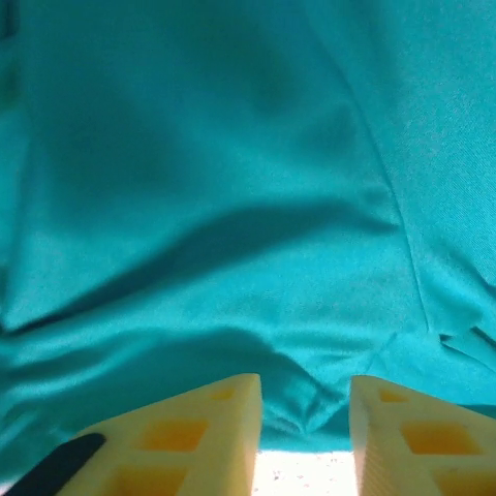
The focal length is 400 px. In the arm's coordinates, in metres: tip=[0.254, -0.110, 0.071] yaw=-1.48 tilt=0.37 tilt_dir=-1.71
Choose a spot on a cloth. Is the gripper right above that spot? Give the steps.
Cloth: pixel (310, 195)
Spot straight below the gripper: (251, 276)
Error right in the image ≈ 0.022 m
Error up in the image ≈ 0.024 m
Image right, in the arm's axes = (cos(yaw), sin(yaw)) = (cos(-1.48), sin(-1.48)) = (0.091, -0.996)
Image up, in the arm's axes = (-sin(yaw), cos(yaw)) = (0.996, 0.091)
Move = error right × image right + error up × image up = 0.022 × (0.091, -0.996) + 0.024 × (0.996, 0.091) = (0.026, -0.020) m
Target = tip + move = (0.254, -0.110) + (0.026, -0.020) = (0.280, -0.130) m
Length of the move = √(0.026² + (-0.020)²) = 0.033 m
Lined up (within 0.02 m)? 0.033 ≥ 0.02, so no
